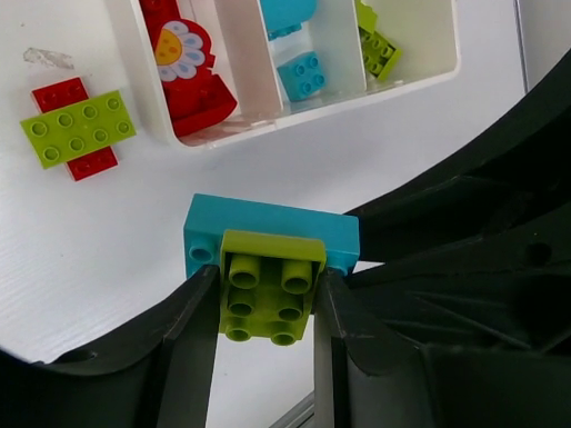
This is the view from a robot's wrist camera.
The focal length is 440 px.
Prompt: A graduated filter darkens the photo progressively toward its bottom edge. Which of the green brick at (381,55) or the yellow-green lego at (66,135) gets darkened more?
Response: The yellow-green lego.

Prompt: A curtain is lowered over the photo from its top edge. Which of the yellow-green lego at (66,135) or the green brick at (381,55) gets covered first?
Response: The green brick.

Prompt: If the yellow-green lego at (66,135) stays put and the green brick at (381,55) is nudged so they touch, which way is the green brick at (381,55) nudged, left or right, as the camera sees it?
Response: Left.

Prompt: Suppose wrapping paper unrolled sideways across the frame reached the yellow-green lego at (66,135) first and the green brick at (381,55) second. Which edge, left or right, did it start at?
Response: Left.

